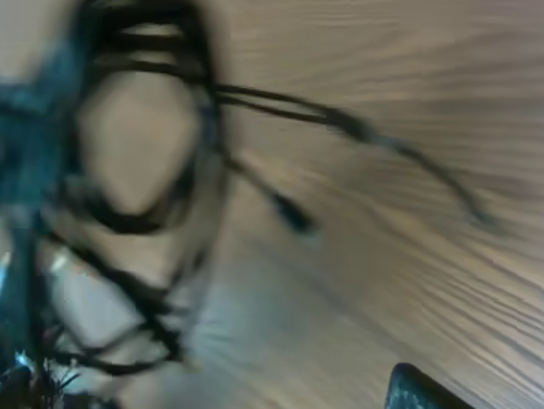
how far the spot at pixel 30,138 from the spot at pixel 401,350
In cm, please. Leave out the unit.
=> 25.0
How far away from the viewer does the spot at pixel 175,397 sit? In cm, please. Leave out the unit.
=> 49.6
Out of the spot at pixel 444,90 and the spot at pixel 543,57, which one is the farther away?
=> spot at pixel 444,90
